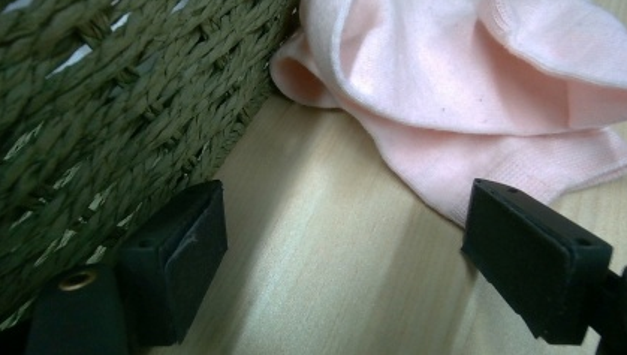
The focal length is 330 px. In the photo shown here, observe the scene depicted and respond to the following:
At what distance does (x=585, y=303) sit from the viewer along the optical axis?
6.1 centimetres

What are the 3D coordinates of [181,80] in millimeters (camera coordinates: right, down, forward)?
(-33, -25, 82)

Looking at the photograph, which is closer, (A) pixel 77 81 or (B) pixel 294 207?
(A) pixel 77 81

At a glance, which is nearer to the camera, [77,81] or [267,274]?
[77,81]

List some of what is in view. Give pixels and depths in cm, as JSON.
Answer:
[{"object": "pink sock", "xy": [463, 96], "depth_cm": 11.1}, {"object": "basket wall", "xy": [109, 125], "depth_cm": 6.9}]

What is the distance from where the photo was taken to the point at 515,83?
0.111 meters

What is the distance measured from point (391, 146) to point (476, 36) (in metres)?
0.051

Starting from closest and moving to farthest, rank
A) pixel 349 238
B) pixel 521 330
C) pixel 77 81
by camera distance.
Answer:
pixel 77 81 → pixel 521 330 → pixel 349 238

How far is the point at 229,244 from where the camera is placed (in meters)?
0.090

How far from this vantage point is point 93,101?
6.4 cm

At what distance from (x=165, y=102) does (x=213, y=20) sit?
25 mm

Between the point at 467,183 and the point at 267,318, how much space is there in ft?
0.247

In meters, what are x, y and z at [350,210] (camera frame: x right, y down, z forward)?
(0.012, 0.011, 0.106)

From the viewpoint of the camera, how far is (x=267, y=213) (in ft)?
0.345

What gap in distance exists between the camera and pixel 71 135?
2.45 inches

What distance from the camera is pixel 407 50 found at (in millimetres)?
112

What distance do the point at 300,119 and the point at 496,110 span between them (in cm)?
7.0

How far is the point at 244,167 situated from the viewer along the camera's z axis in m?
0.107
